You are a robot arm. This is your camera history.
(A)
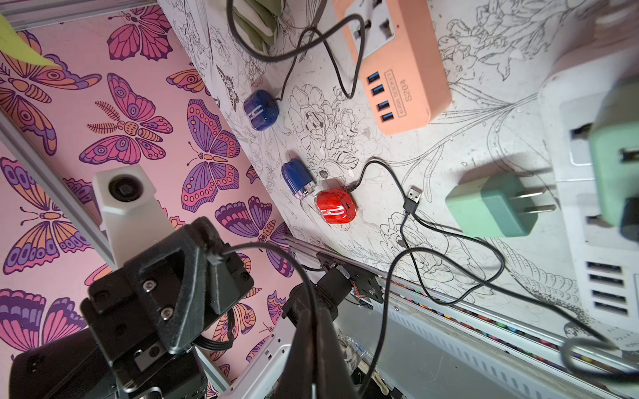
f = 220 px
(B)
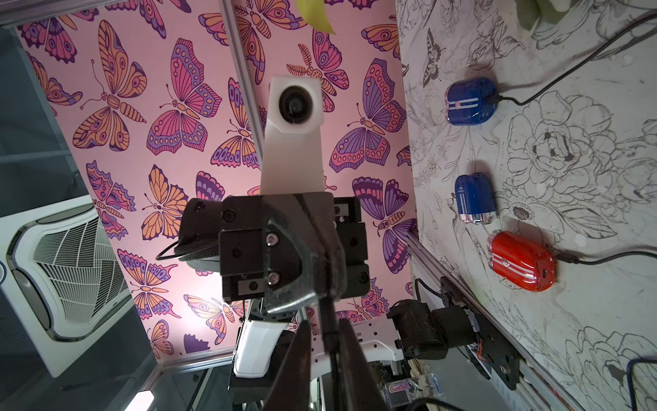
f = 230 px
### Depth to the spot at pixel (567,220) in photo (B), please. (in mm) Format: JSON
{"value_mm": 230}

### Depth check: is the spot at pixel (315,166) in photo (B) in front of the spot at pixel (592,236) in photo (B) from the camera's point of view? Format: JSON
{"value": true}

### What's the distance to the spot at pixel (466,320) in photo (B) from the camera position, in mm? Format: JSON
{"value_mm": 421}

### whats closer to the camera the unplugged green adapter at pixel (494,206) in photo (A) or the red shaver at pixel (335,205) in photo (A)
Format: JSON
{"value": "unplugged green adapter"}

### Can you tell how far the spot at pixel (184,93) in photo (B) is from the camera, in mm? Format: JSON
{"value_mm": 632}

